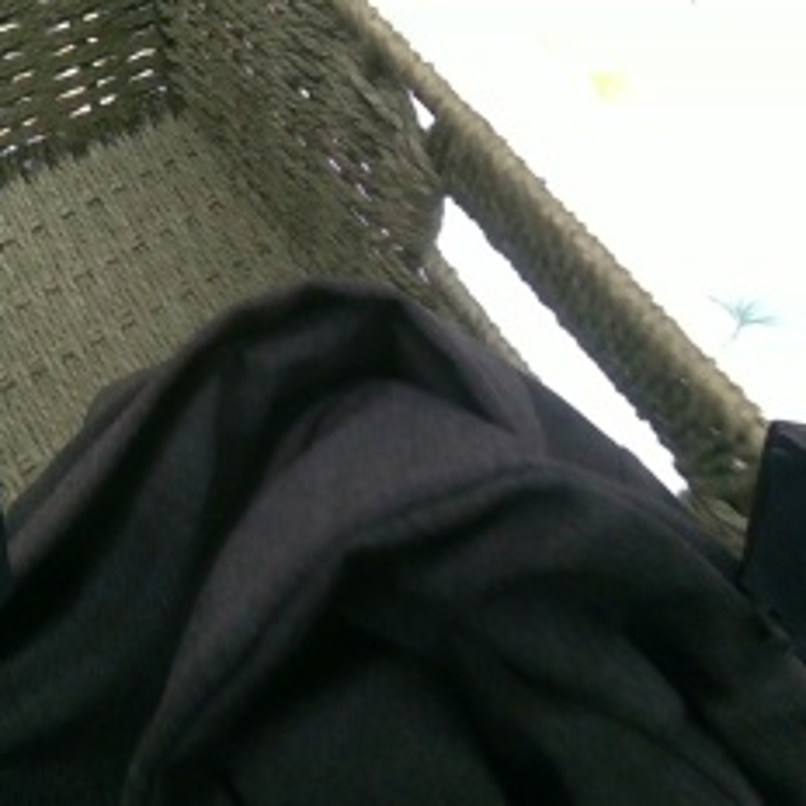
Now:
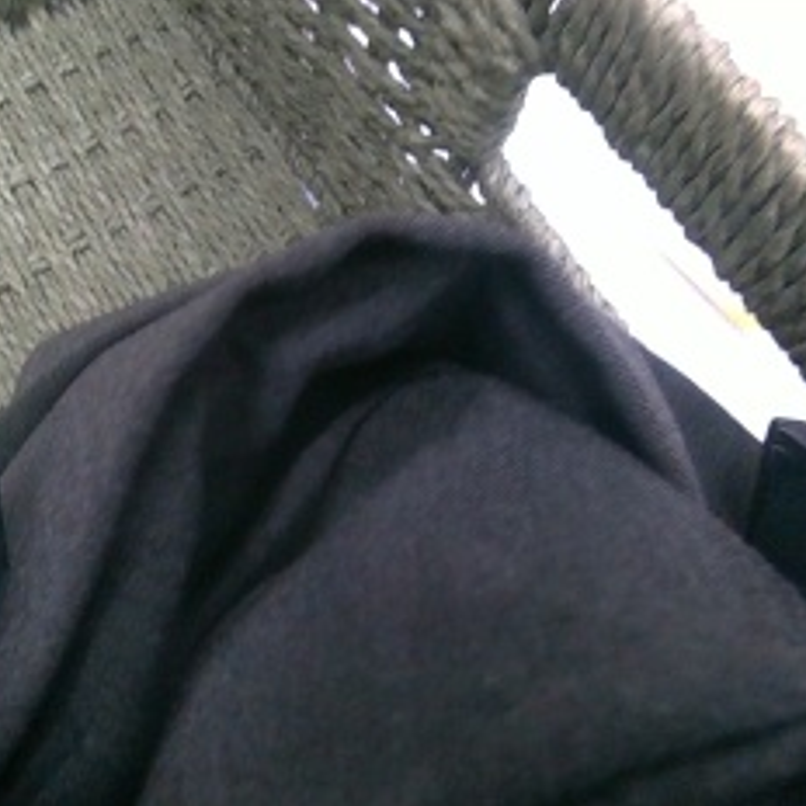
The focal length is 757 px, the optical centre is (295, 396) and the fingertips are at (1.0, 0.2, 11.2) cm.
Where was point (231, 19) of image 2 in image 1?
[244, 148]
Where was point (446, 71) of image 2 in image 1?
[390, 192]
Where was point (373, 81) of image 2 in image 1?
[346, 196]
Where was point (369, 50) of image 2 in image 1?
[342, 175]
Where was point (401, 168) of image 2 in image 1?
[370, 258]
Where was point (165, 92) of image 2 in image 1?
[193, 202]
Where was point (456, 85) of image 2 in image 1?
[397, 201]
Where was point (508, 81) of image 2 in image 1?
[426, 200]
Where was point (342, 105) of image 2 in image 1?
[326, 213]
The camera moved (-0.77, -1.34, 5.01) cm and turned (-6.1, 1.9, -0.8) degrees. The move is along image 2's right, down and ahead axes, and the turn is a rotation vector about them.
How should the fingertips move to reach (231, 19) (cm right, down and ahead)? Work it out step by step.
Match in image 1: (244, 148)
Lens distortion: small
With the camera's turn undone = (244, 148) rotated by (6.1, -1.9, 0.8) degrees = (220, 53)
Disparity in y = 53 - 19 = 34 px
Pixels from centre = 53 - 396 = -343 px
Depth = (focal length × move down - pixels from centre × move ahead) / disparity = (757 × (-1.34) - (-343) × 5.01) / 34 = (-1014.38 - (-1718.43)) / 34 = 704.05 / 34 = 20.7 cm
Right of the camera = (x - centre x) × depth / focal length = (231 - 295) × 20.7 / 757 = -1.8 cm
Down from the camera = (y - centre y) × depth / focal length = (19 - 396) × 20.7 / 757 = -10.3 cm
From the fingertips = (right, down, depth) - fingertips = (-1.8, -10.3, 20.7) - (1.0, 0.2, 11.2) = (-2.8, -10.5, 9.5) cm
Between the fingers? no
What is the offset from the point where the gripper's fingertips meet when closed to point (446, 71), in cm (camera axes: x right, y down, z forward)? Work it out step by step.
Match in image 1: (390, 192)
Lens distortion: small
With the camera's turn undone = (390, 192) rotated by (6.1, -1.9, 0.8) degrees = (371, 105)
Disparity in x = 371 - 446 = -75 px
Pixels from centre = 371 - 295 = 76 px
Depth = (focal length × move right - pixels from centre × move ahead) / disparity = (757 × (-0.77) - 76 × 5.01) / (-75) = (-582.89 - 380.76) / (-75) = -963.65 / (-75) = 12.8 cm
Right of the camera = (x - centre x) × depth / focal length = (446 - 295) × 12.8 / 757 = 2.6 cm
Down from the camera = (y - centre y) × depth / focal length = (71 - 396) × 12.8 / 757 = -5.5 cm
From the fingertips = (right, down, depth) - fingertips = (2.6, -5.5, 12.8) - (1.0, 0.2, 11.2) = (1.6, -5.7, 1.6) cm
Between the fingers? no
